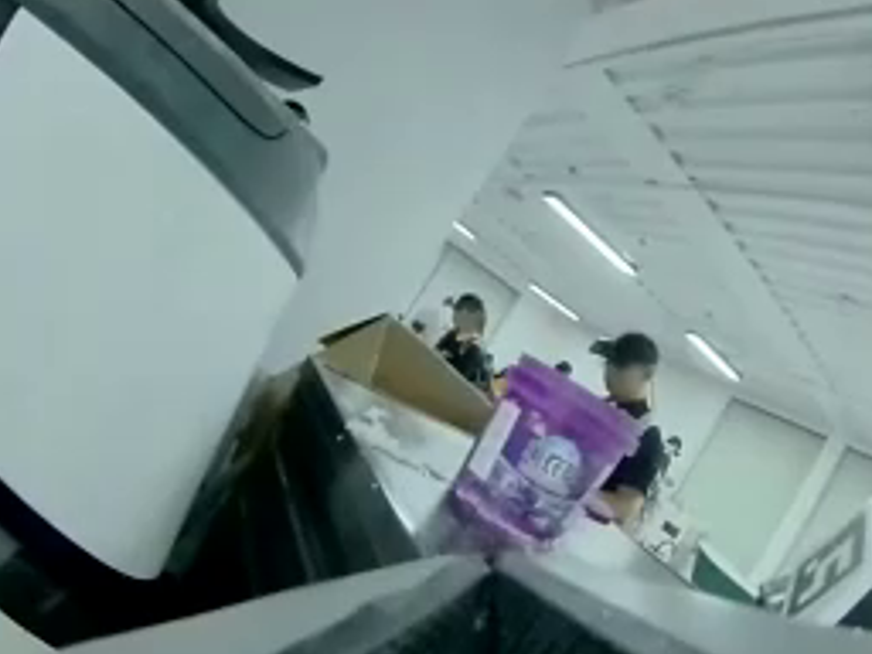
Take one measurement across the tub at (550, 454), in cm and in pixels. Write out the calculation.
Actual size ≈ 11.9 cm
Edges: (488, 433), (585, 496)
Size in pixels = sqrt((585 - 488)^2 + (496 - 433)^2) = 116 px
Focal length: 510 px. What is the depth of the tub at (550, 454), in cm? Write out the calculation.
Depth = focal length * actual size / size in pixels = 510 * 11.9 / 116 = 52.3 cm
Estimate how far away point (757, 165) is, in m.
2.539
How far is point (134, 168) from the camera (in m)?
0.226
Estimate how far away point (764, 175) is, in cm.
258.0
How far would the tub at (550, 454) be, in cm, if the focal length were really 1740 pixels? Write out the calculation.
Depth = focal length * actual size / size in pixels = 1740 * 11.9 / 116 = 178.5 cm
